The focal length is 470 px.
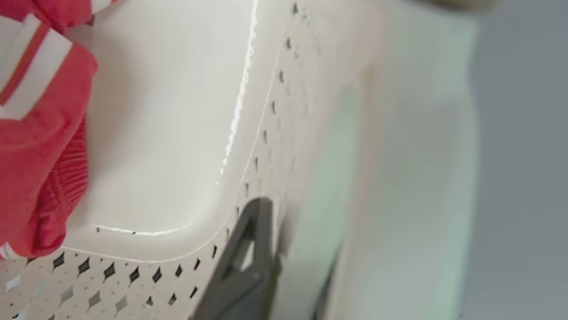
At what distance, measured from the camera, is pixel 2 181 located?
0.784 feet

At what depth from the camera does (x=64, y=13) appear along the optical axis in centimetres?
27.3

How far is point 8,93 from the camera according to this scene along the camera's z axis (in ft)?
0.805

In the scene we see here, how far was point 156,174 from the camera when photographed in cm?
32.1

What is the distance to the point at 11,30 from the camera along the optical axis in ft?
0.819

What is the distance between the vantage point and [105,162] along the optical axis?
1.053 feet

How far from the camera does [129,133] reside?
31.5cm
